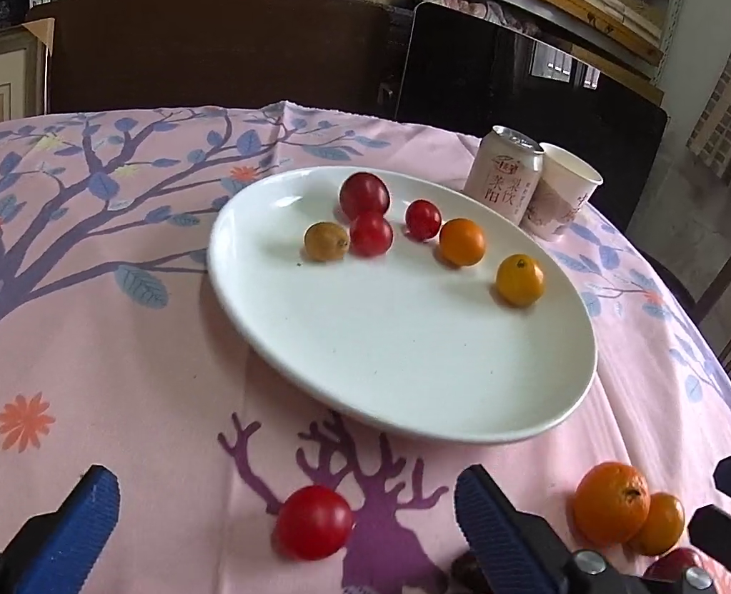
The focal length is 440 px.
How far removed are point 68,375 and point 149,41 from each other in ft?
3.223

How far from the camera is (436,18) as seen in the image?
2.965ft

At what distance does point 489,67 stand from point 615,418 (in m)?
0.998

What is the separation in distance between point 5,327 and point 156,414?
0.381 ft

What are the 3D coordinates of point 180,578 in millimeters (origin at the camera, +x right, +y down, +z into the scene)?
(-68, 108, 133)

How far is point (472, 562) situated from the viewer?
148 millimetres

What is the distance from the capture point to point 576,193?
389 mm

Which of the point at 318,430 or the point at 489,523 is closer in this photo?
the point at 489,523

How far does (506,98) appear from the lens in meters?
1.054

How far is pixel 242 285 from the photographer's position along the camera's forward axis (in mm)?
241

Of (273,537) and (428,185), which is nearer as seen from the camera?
(273,537)

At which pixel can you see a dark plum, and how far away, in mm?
(364, 195), 317 mm

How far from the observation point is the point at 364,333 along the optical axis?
0.836 feet

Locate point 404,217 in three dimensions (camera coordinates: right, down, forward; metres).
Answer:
(0.032, -0.063, 0.344)

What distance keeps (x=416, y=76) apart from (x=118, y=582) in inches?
43.71

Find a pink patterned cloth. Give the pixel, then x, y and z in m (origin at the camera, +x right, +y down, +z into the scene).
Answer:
(78, 347), at (-0.152, 0.024, 0.197)

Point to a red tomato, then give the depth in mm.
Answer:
(314, 522), 146 mm

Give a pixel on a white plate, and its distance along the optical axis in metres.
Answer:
[399, 375], 0.236 metres

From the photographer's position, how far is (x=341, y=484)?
0.608ft

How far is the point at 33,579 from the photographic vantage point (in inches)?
1.97

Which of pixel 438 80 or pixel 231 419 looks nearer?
pixel 231 419
